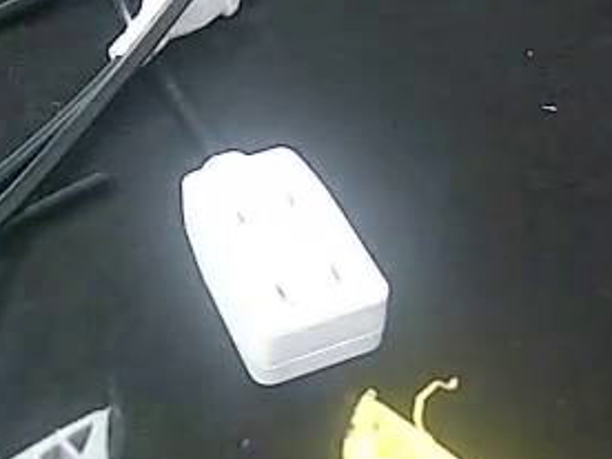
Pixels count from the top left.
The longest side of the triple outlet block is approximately 53 millimetres.
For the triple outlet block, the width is 33 millimetres.
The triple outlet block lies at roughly 205 millimetres from the camera.
